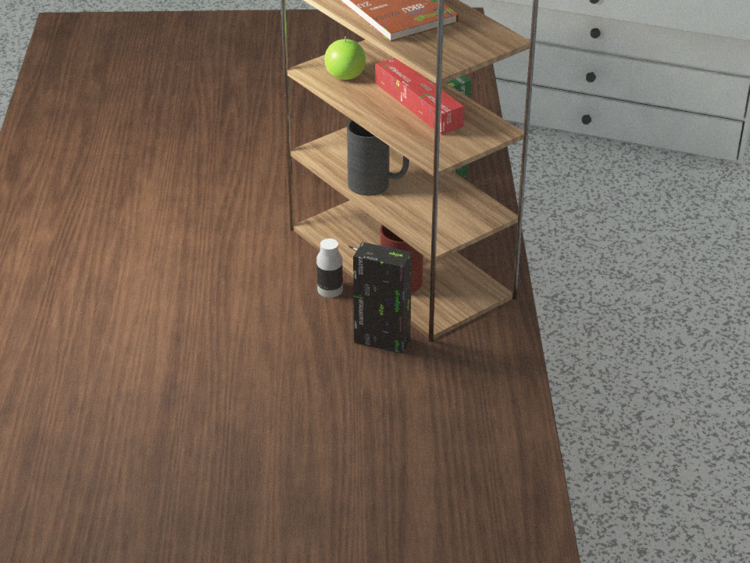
**From the camera, how far is the bottle @ x=330, y=269?
a: 3.95 meters b: 2.47 meters c: 1.55 meters**
b: 2.47 meters

**From the camera, how far is point x=491, y=183?
a: 2.78 meters b: 1.31 meters**
a: 2.78 meters

**From the camera, how far is the box @ x=418, y=95?
a: 8.99 meters b: 2.33 meters c: 1.18 meters d: 4.57 meters**
b: 2.33 meters

**From the camera, how far is point x=463, y=167?
a: 2.78 meters b: 1.79 meters c: 1.15 meters**
a: 2.78 meters

